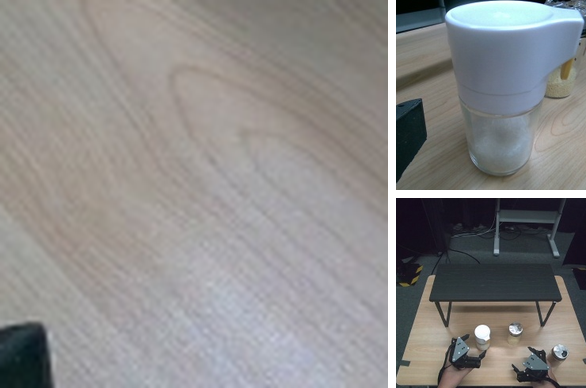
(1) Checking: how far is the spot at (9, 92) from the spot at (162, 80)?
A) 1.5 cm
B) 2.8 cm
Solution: B
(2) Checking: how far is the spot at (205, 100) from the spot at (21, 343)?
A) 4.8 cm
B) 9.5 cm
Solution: B
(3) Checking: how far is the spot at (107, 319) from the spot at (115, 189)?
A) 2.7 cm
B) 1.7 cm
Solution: A
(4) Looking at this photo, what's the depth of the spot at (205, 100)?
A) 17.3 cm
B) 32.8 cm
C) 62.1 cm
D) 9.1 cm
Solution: A
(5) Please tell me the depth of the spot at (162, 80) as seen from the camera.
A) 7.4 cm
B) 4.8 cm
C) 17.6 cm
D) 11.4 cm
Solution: C
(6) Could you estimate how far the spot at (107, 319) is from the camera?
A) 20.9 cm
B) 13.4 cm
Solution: B
